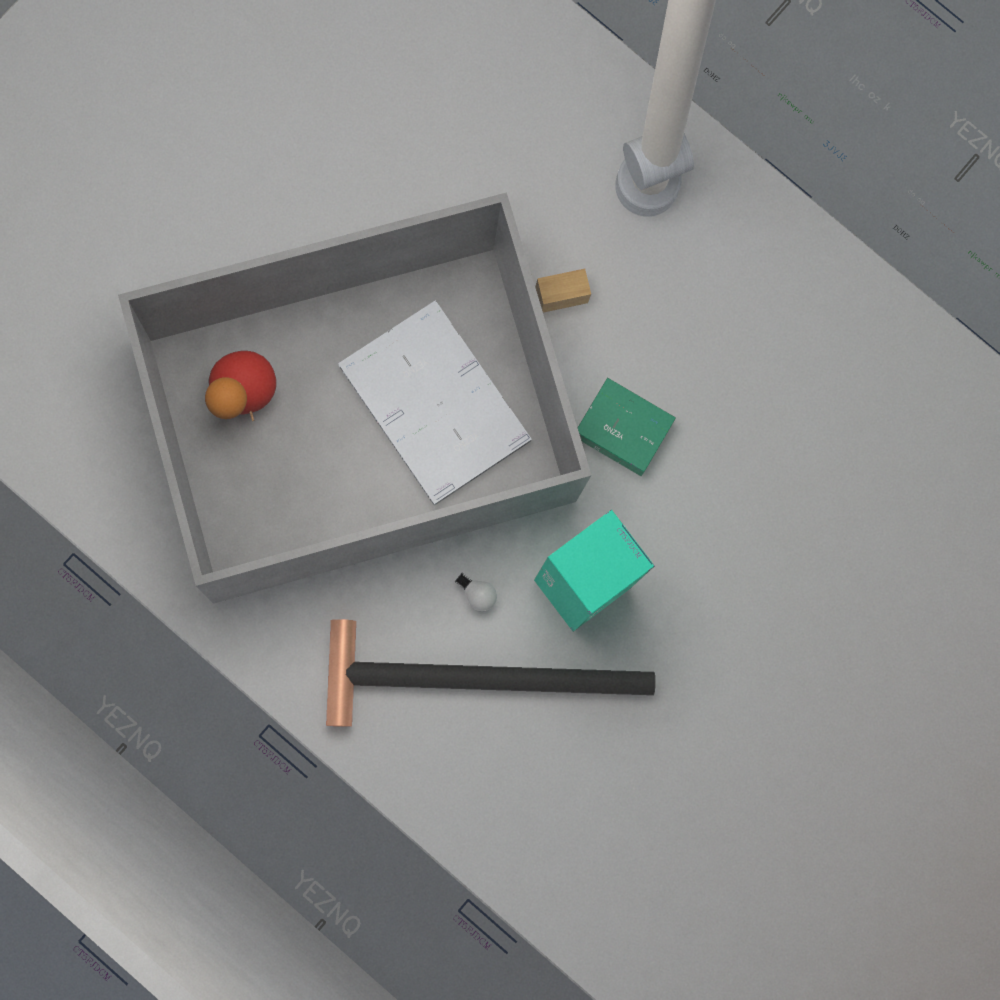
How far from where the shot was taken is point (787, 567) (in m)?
2.002

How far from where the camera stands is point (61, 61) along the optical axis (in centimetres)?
204.9

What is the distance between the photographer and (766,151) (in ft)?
9.760

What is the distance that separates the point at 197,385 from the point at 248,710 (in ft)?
2.994

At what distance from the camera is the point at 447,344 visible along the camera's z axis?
2006 mm

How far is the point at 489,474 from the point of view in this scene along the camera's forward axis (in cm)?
199.8

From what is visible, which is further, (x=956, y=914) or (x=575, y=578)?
(x=956, y=914)

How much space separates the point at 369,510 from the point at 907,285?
0.643m

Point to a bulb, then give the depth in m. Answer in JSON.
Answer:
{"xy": [478, 593], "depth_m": 1.950}

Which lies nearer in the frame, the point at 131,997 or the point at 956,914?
the point at 956,914

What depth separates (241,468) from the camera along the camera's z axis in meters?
1.986

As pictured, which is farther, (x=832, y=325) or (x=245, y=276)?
(x=832, y=325)

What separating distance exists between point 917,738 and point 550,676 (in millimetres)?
399

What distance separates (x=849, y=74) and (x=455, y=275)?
1.230m

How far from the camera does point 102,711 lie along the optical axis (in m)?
2.785

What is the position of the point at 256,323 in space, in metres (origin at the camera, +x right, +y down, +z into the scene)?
(-0.263, -0.191, 2.011)

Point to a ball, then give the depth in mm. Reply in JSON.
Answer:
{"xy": [225, 398], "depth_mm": 1891}

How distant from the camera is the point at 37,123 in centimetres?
203.7

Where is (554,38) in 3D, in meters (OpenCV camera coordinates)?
(0.061, -0.516, 2.082)
